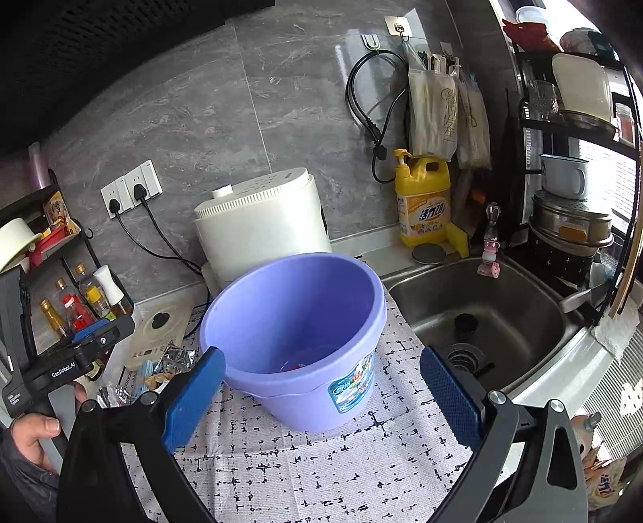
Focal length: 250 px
**Can you tell if the point at column 150, row 147 is more than 24 centimetres away from the camera? (Y/N)**
Y.

**Which lies at a shorter distance from the camera: the point at column 218, row 410 or the point at column 457, row 219? Use a full sentence.**
Between the point at column 218, row 410 and the point at column 457, row 219, the lens is nearest to the point at column 218, row 410.

**Does the camera see the point at column 157, row 311 at a greater distance than the point at column 491, row 158? (Y/N)**
Y.

